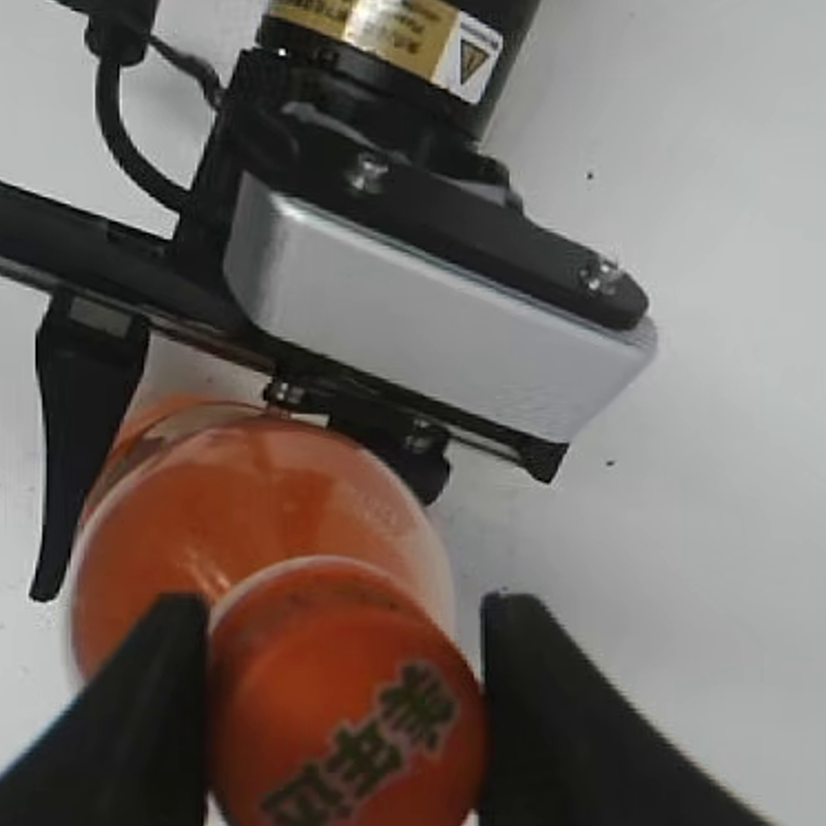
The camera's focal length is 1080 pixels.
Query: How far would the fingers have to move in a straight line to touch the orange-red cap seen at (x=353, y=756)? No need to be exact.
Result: 18mm
